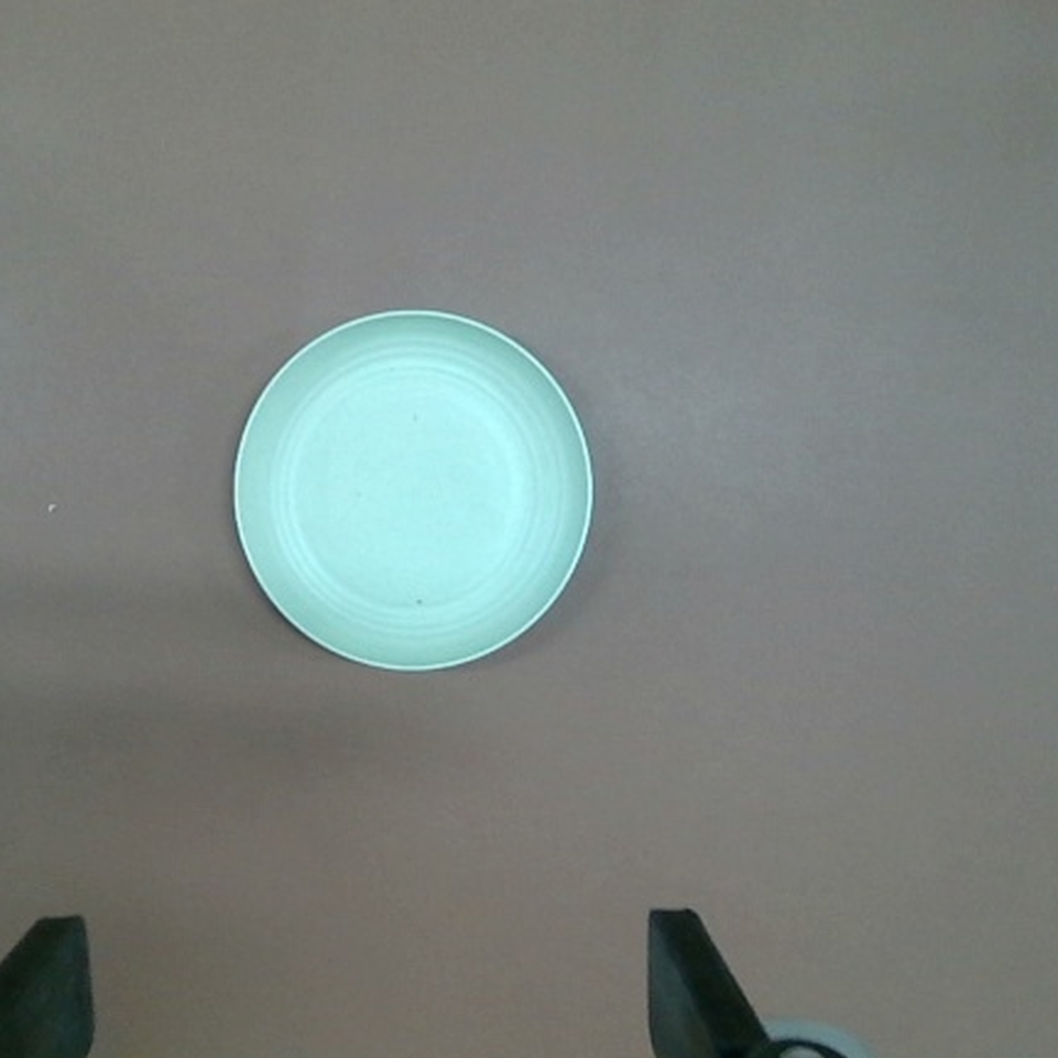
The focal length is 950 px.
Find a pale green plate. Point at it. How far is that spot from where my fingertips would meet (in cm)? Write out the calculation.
Where the fingertips would meet: pixel (369, 931), depth ≈ 16.4 cm
Pale green plate: pixel (412, 461), depth ≈ 61.6 cm
Forward = object depth - fingertip depth = 61.6 - 16.4 = 45.2 cm
Right of the fingertips ≈ -0.2 cm
Down from the fingertips ≈ -14.1 cm
Total distance = sqrt(forward^2 + right^2 + down^2) = sqrt(45.2^2 + (-0.2)^2 + (-14.1)^2) = 47.3 cm
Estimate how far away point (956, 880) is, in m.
0.643
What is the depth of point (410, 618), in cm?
62.2
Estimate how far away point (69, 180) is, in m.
0.602
